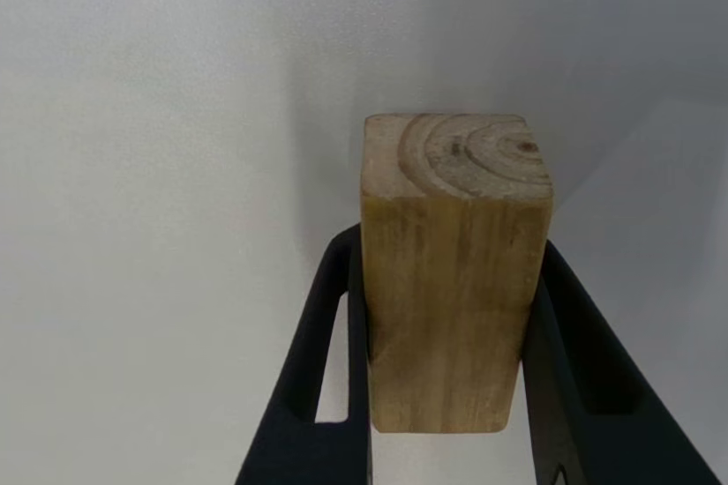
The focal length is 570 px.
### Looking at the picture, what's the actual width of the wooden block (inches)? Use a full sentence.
The wooden block has a width of 1.1 inches.

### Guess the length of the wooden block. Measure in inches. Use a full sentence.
The true length of the wooden block, not its pixel size, is 2.5 inches.

